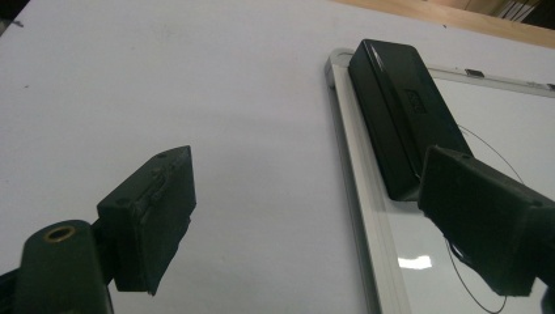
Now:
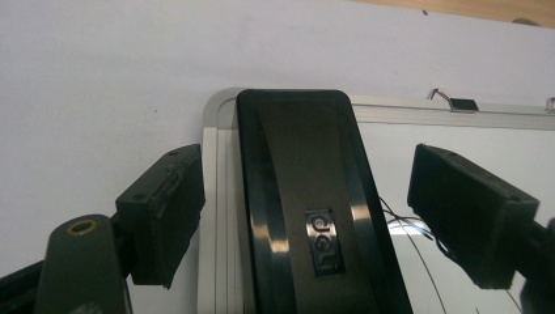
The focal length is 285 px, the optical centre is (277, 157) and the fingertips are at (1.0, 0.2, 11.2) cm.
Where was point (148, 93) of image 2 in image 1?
[290, 49]
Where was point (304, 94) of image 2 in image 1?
[394, 45]
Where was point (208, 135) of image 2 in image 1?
[335, 68]
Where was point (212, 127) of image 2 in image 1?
[336, 65]
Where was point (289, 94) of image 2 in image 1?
[387, 44]
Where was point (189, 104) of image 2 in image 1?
[313, 57]
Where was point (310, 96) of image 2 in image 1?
[397, 47]
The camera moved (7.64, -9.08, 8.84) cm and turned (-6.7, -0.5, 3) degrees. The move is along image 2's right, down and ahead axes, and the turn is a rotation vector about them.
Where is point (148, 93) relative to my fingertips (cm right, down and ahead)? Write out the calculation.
In image 1: (290, 49)
Lens distortion: small
Corrected for the turn = (290, 49) rotated by (6.7, 0.5, -3) degrees = (286, 8)
Disparity in x = 286 − 148 = 138 px
Pixels from centre = 286 − 277 = 9 px
Depth = (focal length × move right − pixels from centre × move ahead) ÷ disparity = (285 × 7.64 − 9 × 8.84) ÷ 138 = (2177.4 − 79.56) ÷ 138 = 2097.84 ÷ 138 = 15.2 cm
Right of the camera = (x − centre x) × depth ÷ focal length = (148 − 277) × 15.2 ÷ 285 = -6.9 cm
Down from the camera = (y − centre y) × depth ÷ focal length = (93 − 157) × 15.2 ÷ 285 = -3.4 cm
Offset = (right, down, depth) − fingertips = (-6.9, -3.4, 15.2) − (1.0, 0.2, 11.2) = (-7.9, -3.6, 4.0) cm
Is that point where the fingertips would close? no
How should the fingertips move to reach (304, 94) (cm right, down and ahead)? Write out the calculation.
In image 1: (394, 45)
Lens distortion: small
Corrected for the turn = (394, 45) rotated by (6.7, 0.5, -3) degrees = (396, -3)
Disparity in y = -3 − 94 = -97 px
Pixels from centre = -3 − 157 = -160 px
Depth = (focal length × move down − pixels from centre × move ahead) ÷ disparity = (285 × (-9.08) − (-160) × 8.84) ÷ (-97) = (-2587.8 − (-1414.4)) ÷ (-97) = -1173.4 ÷ (-97) = 12.1 cm
Right of the camera = (x − centre x) × depth ÷ focal length = (304 − 277) × 12.1 ÷ 285 = 1.1 cm
Down from the camera = (y − centre y) × depth ÷ focal length = (94 − 157) × 12.1 ÷ 285 = -2.7 cm
Offset = (right, down, depth) − fingertips = (1.1, -2.7, 12.1) − (1.0, 0.2, 11.2) = (0.1, -2.9, 0.9) cm
Is that point where the fingertips would close? no
